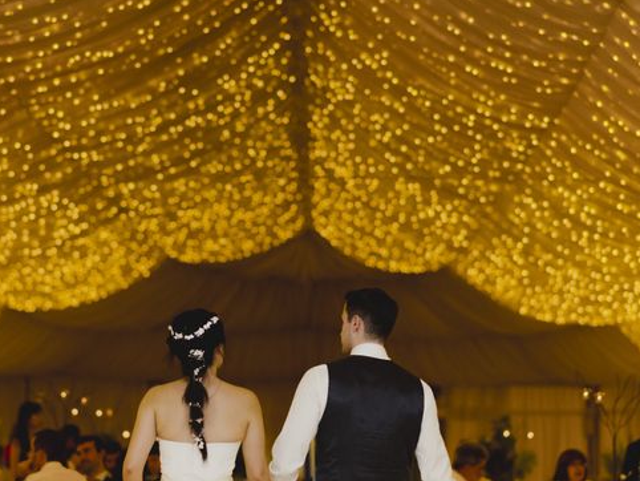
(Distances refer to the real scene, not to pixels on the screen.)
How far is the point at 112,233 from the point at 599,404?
24.3 ft

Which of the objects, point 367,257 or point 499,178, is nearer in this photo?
point 499,178

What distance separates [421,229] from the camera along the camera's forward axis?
15114 millimetres

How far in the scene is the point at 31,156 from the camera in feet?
38.9

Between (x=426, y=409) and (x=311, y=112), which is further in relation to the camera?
(x=311, y=112)

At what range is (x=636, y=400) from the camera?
65.4 feet

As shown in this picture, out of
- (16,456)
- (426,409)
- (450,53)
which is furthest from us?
(16,456)

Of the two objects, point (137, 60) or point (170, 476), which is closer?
point (170, 476)

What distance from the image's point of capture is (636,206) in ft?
37.5

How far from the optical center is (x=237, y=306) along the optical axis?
20825 millimetres

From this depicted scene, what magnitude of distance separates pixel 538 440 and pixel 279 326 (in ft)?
12.4

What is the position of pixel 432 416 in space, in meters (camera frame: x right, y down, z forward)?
(0.32, 0.50, 4.73)

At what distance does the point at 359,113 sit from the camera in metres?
12.5

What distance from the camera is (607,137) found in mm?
10530

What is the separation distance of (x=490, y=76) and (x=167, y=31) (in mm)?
1980

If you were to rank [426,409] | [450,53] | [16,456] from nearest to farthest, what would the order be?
1. [426,409]
2. [450,53]
3. [16,456]

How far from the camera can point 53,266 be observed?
14.5m

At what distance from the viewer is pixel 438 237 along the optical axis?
15132 millimetres

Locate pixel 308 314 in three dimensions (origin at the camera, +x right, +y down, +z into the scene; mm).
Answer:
(-148, 965, 21950)

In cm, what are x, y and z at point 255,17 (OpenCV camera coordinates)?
(-42, -146, 1099)

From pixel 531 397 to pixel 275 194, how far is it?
26.4 feet

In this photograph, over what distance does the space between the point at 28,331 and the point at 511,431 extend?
24.5 feet

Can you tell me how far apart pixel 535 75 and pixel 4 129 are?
11.7 feet
